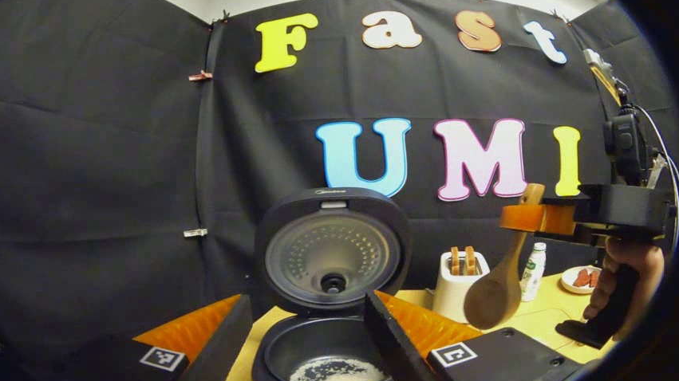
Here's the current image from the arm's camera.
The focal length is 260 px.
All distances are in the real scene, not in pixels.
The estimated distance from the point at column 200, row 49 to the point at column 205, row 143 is 53.5 cm.
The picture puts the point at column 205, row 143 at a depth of 91.8 cm.
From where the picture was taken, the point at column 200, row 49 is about 88.3 cm away.
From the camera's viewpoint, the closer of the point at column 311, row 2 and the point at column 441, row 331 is the point at column 441, row 331.
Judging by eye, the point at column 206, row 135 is 92.0 cm from the camera.
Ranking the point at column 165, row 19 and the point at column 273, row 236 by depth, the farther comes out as the point at column 165, row 19.
